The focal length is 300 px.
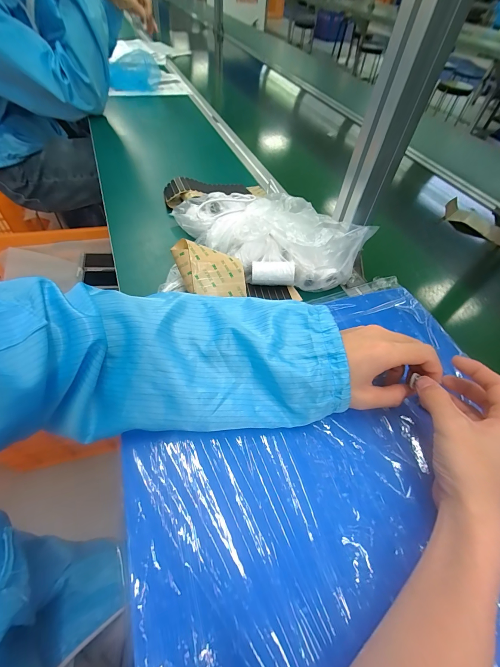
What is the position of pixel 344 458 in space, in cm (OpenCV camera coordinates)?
(8.9, 11.7, 27.7)

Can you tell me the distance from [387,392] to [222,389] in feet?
0.52

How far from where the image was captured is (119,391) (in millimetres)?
264

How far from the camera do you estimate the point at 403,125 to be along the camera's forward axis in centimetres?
30.6

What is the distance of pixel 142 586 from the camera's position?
212 mm

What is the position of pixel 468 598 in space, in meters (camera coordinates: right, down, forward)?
(0.128, 0.156, 0.174)

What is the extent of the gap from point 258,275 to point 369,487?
0.873 feet

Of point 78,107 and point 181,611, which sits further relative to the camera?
point 78,107

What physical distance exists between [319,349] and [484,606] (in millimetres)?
194

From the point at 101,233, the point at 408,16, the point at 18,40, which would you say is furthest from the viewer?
the point at 101,233

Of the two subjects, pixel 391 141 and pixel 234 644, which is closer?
pixel 234 644

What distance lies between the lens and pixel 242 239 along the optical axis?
15.65 inches

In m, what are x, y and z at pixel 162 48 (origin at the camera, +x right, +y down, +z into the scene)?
(-0.383, -1.250, 1.297)

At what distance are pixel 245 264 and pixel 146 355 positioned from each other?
7.72 inches

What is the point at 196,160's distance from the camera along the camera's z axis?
898mm

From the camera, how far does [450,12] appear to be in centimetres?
24.2

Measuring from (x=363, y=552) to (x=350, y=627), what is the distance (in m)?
0.05

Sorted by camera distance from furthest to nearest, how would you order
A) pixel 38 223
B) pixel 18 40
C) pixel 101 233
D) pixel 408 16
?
pixel 38 223, pixel 101 233, pixel 18 40, pixel 408 16

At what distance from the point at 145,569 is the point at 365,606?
0.16 m

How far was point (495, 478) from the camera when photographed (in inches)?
8.26

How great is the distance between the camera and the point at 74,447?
35.16 inches

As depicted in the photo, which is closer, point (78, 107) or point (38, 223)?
point (78, 107)

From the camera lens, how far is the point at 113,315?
0.897 feet
